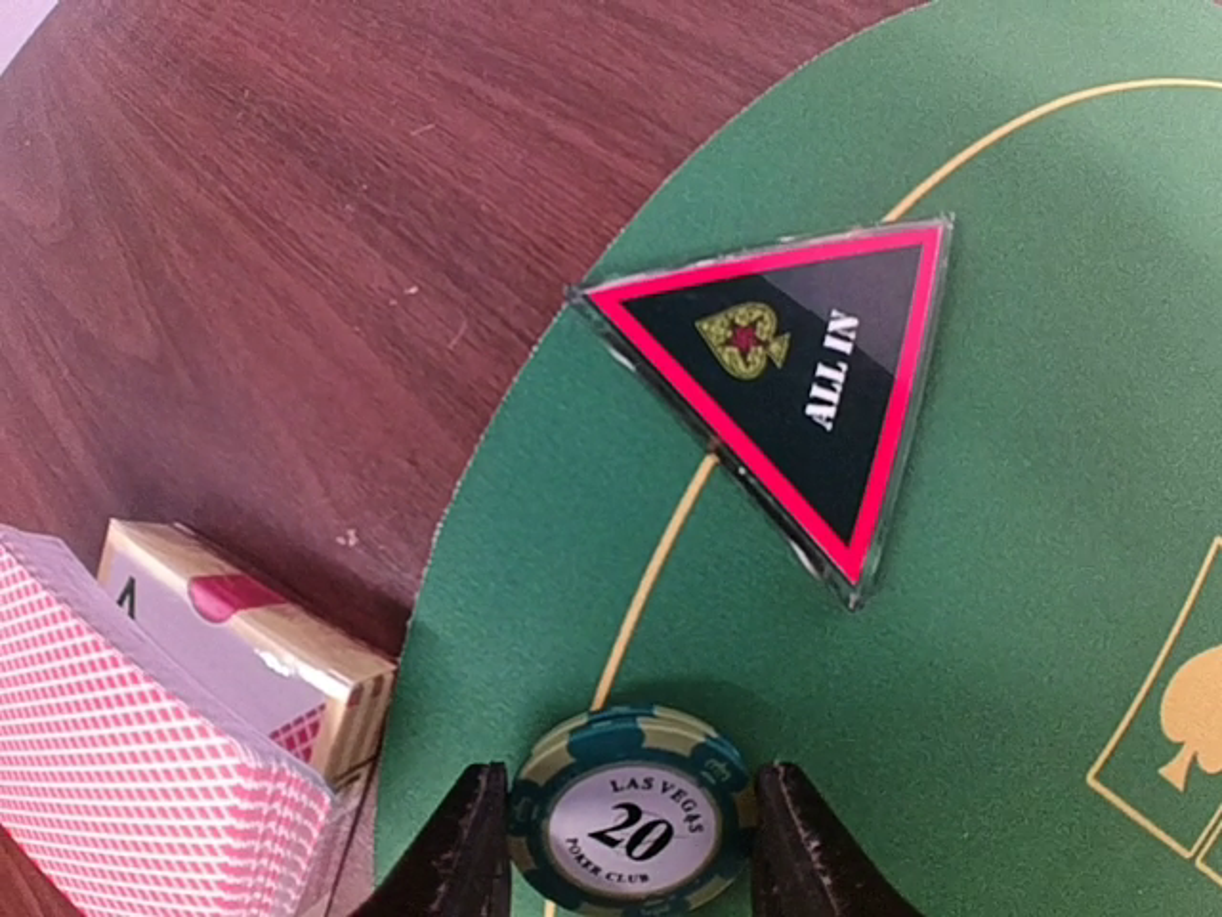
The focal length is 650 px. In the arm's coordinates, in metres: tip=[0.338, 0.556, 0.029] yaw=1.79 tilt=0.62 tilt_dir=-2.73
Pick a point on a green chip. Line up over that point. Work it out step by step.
Green chip: at (631, 818)
Going straight down, the gripper lands at: (631, 801)
Gap right in the picture: about 0.000 m
Gap up in the picture: about -0.002 m
Picture right, in the arm's axes = (cos(yaw), sin(yaw)) = (cos(1.79), sin(1.79)) = (-0.217, 0.976)
Picture up, in the arm's axes = (-sin(yaw), cos(yaw)) = (-0.976, -0.217)
Move = gap right * picture right + gap up * picture up = 0.000 * (-0.217, 0.976) + (-0.002) * (-0.976, -0.217) = (0.002, 0.000) m
New position = tip + move = (0.338, 0.556) + (0.002, 0.000) = (0.340, 0.556) m
Distance to move = sqrt(0.002^2 + 0.000^2) = 0.002 m
Lined up before moving (within 0.02 m)? 0.002 < 0.02, so yes
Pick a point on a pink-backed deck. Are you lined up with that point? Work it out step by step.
Pink-backed deck: at (144, 765)
Going straight down, the gripper lands at: (631, 801)
Gap right in the picture: about -0.074 m
Gap up in the picture: about 0.003 m
Picture right, in the arm's axes = (cos(yaw), sin(yaw)) = (cos(1.79), sin(1.79)) = (-0.217, 0.976)
Picture up, in the arm's axes = (-sin(yaw), cos(yaw)) = (-0.976, -0.217)
Move = gap right * picture right + gap up * picture up = -0.074 * (-0.217, 0.976) + 0.003 * (-0.976, -0.217) = (0.013, -0.073) m
New position = tip + move = (0.338, 0.556) + (0.013, -0.073) = (0.351, 0.483) m
Distance to move = sqrt(0.013^2 + (-0.073)^2) = 0.074 m
Lined up (within 0.02 m)? 0.074 >= 0.02, so no
